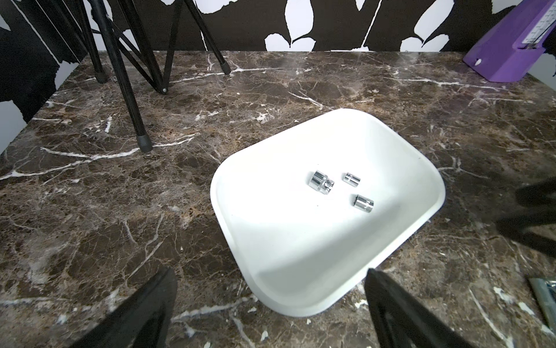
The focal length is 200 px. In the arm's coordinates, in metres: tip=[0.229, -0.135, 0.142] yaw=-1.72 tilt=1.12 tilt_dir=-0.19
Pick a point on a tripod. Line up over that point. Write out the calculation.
Tripod: pixel (159, 80)
Spot straight below the gripper: (266, 296)
Offset right in the picture ≈ -0.200 m
Offset up in the picture ≈ 0.320 m
Picture right, in the arm's axes = (cos(yaw), sin(yaw)) = (cos(-1.72), sin(-1.72)) = (-0.149, -0.989)
Picture up, in the arm's axes = (-sin(yaw), cos(yaw)) = (0.989, -0.149)
Move = offset right * picture right + offset up * picture up = -0.200 * (-0.149, -0.989) + 0.320 * (0.989, -0.149) = (0.346, 0.150) m
Goal = tip + move = (0.229, -0.135) + (0.346, 0.150) = (0.575, 0.015) m
Length of the move = sqrt(0.346^2 + 0.150^2) = 0.377 m
Lined up before the move (within 0.02 m)? 0.377 >= 0.02, so no
